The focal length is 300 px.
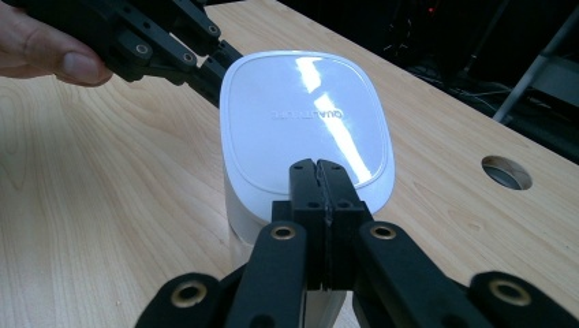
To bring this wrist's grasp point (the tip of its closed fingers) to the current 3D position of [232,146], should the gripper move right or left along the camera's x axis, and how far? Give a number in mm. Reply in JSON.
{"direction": "left", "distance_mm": 31}

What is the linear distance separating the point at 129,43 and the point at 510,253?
0.32 metres

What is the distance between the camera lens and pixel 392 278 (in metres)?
0.06

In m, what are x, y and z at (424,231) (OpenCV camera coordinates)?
(0.116, 0.058, 0.254)

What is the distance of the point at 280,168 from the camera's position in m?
0.12

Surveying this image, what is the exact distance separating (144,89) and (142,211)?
18.1 centimetres

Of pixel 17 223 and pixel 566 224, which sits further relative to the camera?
pixel 566 224

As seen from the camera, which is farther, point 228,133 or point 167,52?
point 167,52

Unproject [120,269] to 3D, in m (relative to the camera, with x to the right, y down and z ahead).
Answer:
(-0.117, 0.074, 0.206)

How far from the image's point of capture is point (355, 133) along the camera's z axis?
13.3 cm

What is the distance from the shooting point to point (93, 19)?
0.15 m

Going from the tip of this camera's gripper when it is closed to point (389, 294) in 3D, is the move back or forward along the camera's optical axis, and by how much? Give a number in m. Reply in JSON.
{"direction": "back", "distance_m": 0.058}

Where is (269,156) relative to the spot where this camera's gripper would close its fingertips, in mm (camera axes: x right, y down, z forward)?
(-17, -9, 6)

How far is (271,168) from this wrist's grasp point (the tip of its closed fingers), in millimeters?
16

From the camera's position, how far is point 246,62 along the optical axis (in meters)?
0.16

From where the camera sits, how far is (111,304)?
7.47 inches

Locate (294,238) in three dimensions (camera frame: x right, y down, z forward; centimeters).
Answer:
(0.1, 1.7, 6.8)

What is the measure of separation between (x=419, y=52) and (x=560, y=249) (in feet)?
6.38

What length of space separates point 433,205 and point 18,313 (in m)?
0.32

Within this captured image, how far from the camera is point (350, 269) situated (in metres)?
0.08

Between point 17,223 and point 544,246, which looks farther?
point 544,246

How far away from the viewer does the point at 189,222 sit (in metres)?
0.24

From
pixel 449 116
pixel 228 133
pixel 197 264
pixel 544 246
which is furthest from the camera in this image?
pixel 449 116

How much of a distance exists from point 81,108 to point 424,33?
199.8cm

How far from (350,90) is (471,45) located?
212.6 cm

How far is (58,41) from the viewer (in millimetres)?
152

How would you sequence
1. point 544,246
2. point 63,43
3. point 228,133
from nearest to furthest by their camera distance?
point 228,133 < point 63,43 < point 544,246
